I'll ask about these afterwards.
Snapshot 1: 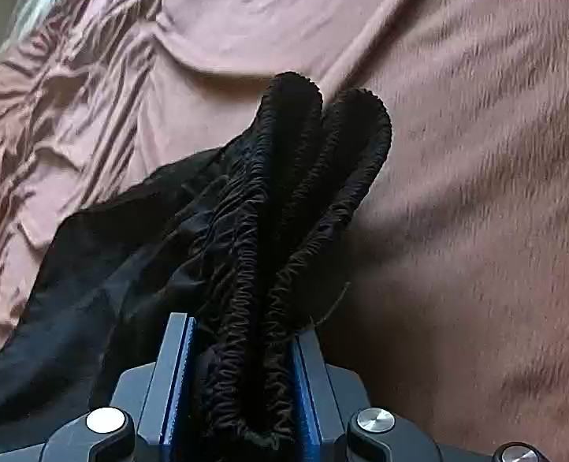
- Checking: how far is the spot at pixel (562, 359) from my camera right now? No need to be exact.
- 14 cm
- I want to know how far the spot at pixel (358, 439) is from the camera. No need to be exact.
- 8 cm
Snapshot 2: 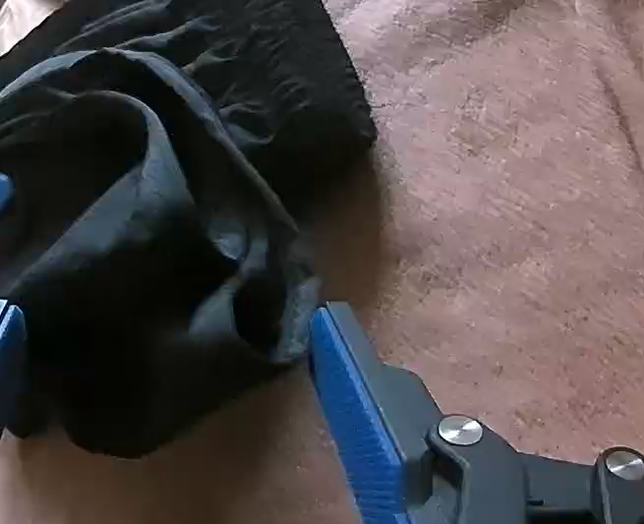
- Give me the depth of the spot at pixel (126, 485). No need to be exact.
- 22 cm
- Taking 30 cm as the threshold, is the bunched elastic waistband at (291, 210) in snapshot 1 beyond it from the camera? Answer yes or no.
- no
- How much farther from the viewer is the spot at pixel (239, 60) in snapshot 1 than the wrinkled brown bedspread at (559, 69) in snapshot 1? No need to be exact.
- 17 cm
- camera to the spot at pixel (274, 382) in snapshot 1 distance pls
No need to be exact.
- 10 cm
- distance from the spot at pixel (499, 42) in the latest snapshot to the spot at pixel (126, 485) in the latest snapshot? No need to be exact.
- 21 cm
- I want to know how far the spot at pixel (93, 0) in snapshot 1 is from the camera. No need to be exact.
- 78 cm
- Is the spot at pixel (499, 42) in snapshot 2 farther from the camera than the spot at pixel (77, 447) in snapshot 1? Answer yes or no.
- yes
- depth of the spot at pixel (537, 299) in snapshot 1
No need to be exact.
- 15 cm
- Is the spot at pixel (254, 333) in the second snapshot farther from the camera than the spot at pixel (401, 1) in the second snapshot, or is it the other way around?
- the spot at pixel (401, 1) in the second snapshot
